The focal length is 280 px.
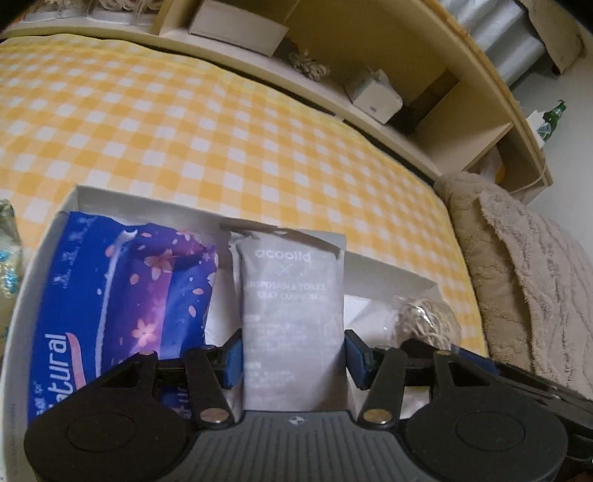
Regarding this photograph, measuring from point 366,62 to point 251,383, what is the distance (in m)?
0.748

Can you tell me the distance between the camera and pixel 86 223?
10.8 centimetres

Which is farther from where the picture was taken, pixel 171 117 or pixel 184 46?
pixel 184 46

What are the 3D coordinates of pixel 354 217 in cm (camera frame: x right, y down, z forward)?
(6.9, -6.4, 32.0)

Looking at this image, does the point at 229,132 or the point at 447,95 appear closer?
the point at 229,132

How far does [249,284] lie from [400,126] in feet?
2.288

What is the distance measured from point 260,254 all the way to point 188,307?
0.154 ft

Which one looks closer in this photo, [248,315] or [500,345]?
[248,315]

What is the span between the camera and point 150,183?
0.640 feet

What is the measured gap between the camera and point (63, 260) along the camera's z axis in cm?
9.3

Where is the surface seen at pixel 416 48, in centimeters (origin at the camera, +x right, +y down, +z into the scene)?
(31.6, -58.1, 49.4)

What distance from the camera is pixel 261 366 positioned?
121 millimetres

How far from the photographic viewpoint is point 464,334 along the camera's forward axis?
35.6 centimetres

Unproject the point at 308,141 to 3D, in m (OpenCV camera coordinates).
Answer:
(0.017, -0.177, 0.349)

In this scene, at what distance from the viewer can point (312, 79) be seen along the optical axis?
0.456 metres

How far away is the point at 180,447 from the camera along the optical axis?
47 mm

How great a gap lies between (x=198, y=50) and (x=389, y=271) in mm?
426

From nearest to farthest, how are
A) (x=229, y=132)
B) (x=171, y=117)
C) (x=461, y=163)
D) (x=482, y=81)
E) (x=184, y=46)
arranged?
(x=171, y=117) < (x=229, y=132) < (x=184, y=46) < (x=482, y=81) < (x=461, y=163)

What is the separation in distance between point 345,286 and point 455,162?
565 mm

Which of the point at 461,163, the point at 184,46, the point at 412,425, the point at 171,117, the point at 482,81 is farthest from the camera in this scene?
the point at 461,163

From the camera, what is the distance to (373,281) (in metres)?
0.240

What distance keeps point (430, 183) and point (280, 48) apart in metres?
0.473

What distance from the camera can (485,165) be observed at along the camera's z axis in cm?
65.0
